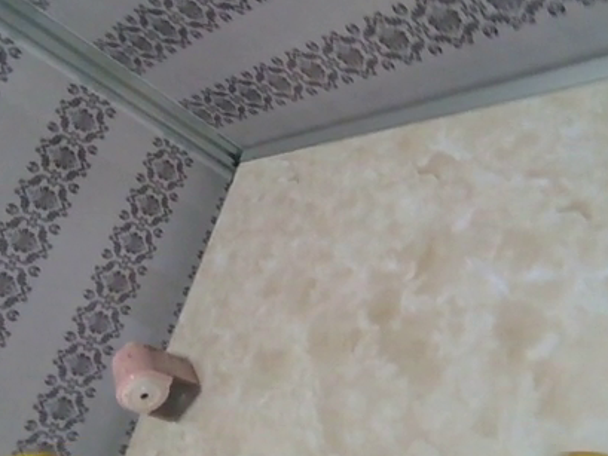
[request] Say the depth of the pink block at pixel x=152, y=382. Tell me briefly.
[reply] 0.625m or so.
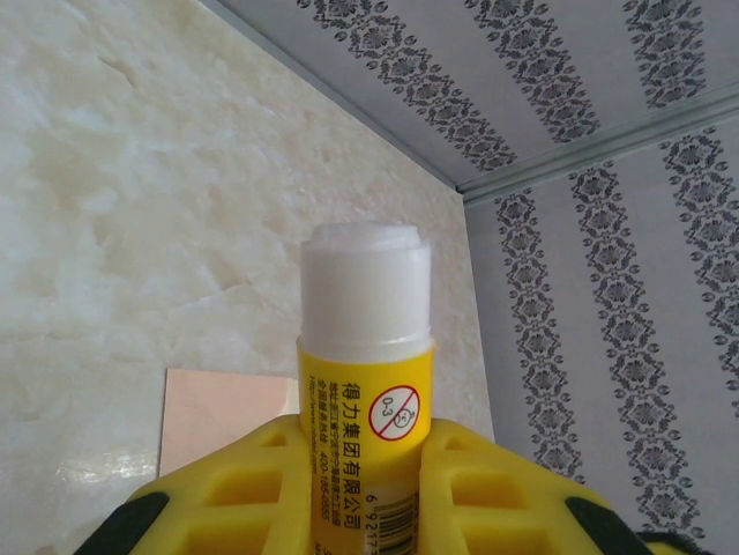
[request] Say the depth of the glue stick at pixel x=366, y=382. Tell me briefly.
[reply] 0.073m or so.
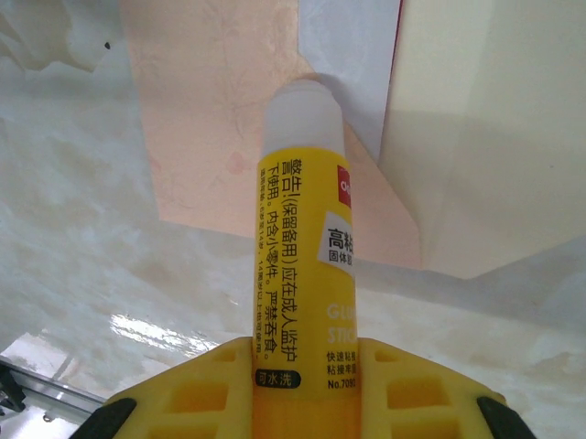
[request] Say the depth of the yellow glue stick at pixel x=302, y=210. Tell me briefly.
[reply] 0.077m or so.
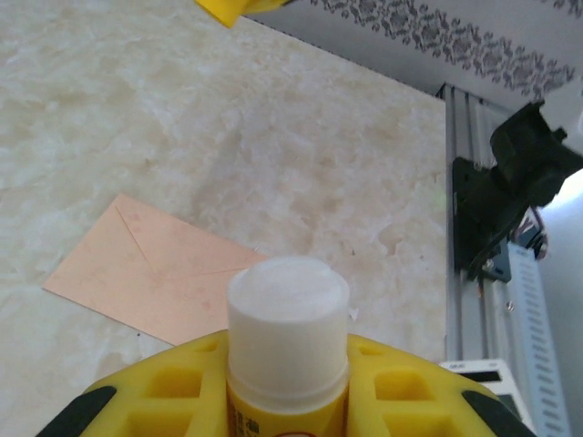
[request] Say the depth of the glue stick at pixel x=287, y=310. Tell me briefly.
[reply] 0.060m or so.
